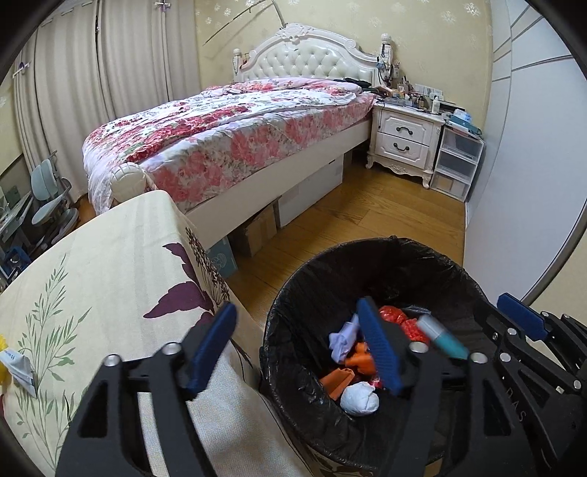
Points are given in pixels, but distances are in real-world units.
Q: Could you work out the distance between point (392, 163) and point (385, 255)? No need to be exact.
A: 151cm
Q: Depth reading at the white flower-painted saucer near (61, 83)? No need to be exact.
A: I'd need a view that shows the white flower-painted saucer, and this one doesn't.
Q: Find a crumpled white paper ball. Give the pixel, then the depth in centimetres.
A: (360, 397), 21cm
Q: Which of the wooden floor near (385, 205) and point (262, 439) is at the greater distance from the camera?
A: the wooden floor near (385, 205)
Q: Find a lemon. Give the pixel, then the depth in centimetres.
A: I don't see the lemon anywhere in the frame.
